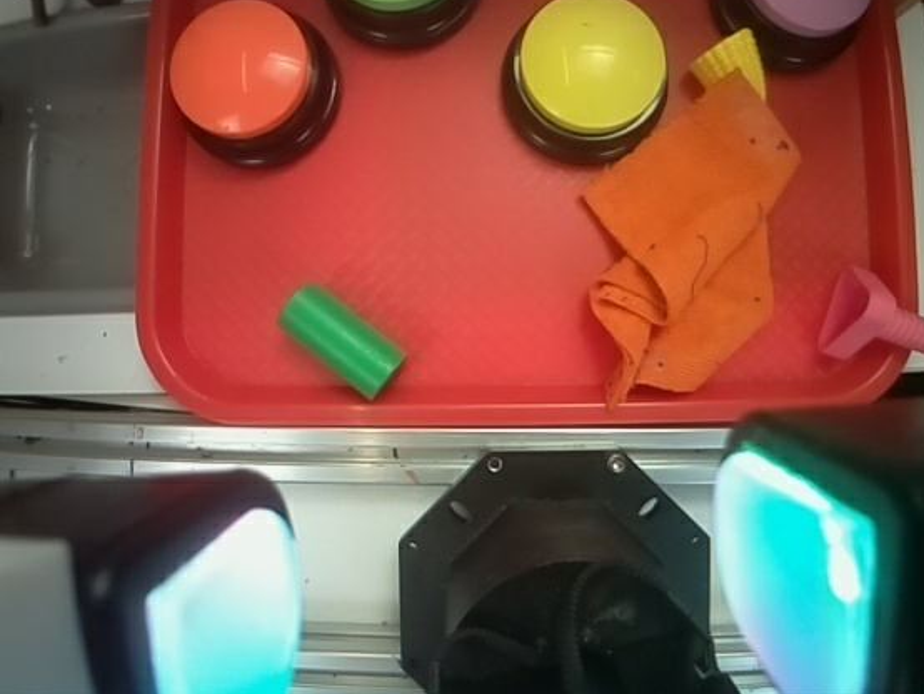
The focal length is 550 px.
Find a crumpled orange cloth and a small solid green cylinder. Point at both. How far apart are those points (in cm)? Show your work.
Crumpled orange cloth: at (691, 249), depth ≈ 25.9 cm
Small solid green cylinder: at (344, 341), depth ≈ 25.7 cm
Difference in the image plane ≈ 16.9 cm
Depth difference = 25.9 - 25.7 = 0.2 cm
Straight-line distance = sqrt(difference in the image plane^2 + depth difference^2) = sqrt(16.9^2 + 0.2^2) = 16.9 cm
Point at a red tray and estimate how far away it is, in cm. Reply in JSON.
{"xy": [466, 232], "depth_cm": 28.6}
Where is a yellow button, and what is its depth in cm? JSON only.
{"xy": [589, 69], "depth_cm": 25.1}
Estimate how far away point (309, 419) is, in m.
0.270
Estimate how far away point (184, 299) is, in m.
0.283
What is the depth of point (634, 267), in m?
0.269
